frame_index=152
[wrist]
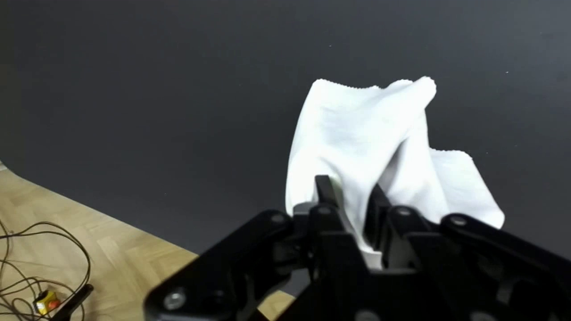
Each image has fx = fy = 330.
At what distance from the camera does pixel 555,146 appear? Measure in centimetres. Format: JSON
{"result_cm": 35.7}
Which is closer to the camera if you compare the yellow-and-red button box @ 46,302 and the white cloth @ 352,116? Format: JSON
{"result": "white cloth"}
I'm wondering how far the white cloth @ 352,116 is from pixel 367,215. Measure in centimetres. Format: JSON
{"result_cm": 6.0}
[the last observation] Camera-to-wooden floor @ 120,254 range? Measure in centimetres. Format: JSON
{"result_cm": 151.9}
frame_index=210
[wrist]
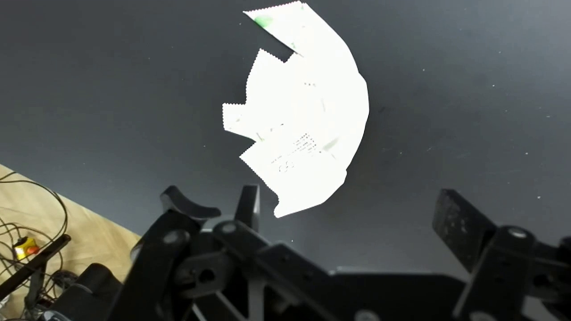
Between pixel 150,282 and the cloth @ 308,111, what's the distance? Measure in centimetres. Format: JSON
{"result_cm": 28.3}
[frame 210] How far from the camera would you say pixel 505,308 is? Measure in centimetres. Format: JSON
{"result_cm": 7.3}
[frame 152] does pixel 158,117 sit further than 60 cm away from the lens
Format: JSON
{"result": false}
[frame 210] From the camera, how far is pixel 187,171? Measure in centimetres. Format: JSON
{"result_cm": 41.4}
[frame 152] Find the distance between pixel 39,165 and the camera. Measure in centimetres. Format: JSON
{"result_cm": 46.1}
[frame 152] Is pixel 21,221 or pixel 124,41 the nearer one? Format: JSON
{"result": "pixel 124,41"}
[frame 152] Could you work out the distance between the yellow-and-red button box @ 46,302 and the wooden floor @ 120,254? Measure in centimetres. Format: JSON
{"result_cm": 49.9}
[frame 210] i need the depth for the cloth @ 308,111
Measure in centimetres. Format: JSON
{"result_cm": 35.0}
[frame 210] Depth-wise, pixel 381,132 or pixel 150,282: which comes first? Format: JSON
{"result": "pixel 150,282"}
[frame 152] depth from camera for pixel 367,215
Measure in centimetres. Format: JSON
{"result_cm": 15.4}
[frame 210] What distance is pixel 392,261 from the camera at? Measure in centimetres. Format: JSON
{"result_cm": 42.2}
